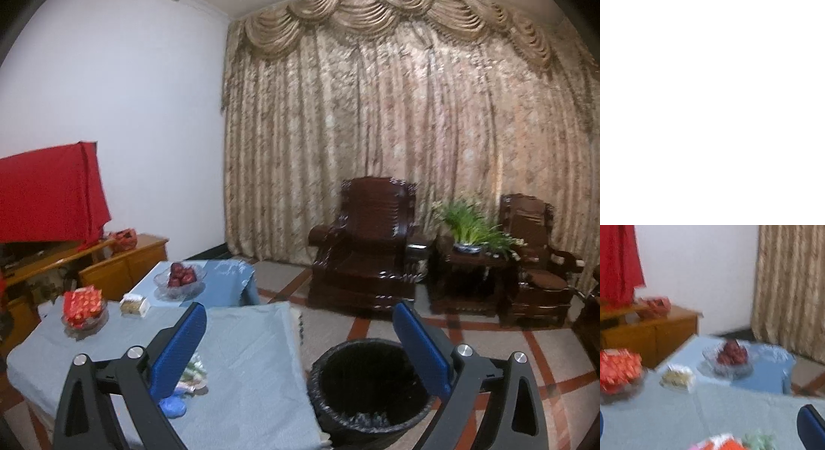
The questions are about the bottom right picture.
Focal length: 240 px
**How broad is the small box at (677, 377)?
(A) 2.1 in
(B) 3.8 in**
(B)

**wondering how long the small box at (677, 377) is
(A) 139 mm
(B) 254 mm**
(A)

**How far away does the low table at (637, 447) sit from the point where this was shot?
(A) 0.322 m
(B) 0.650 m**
(B)

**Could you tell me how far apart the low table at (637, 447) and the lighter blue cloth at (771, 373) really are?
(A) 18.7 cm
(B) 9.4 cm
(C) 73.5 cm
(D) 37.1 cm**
(C)

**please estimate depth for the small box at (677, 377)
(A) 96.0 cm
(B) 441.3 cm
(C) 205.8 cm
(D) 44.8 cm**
(A)

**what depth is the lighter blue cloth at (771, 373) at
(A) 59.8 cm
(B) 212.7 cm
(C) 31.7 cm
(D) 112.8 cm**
(D)

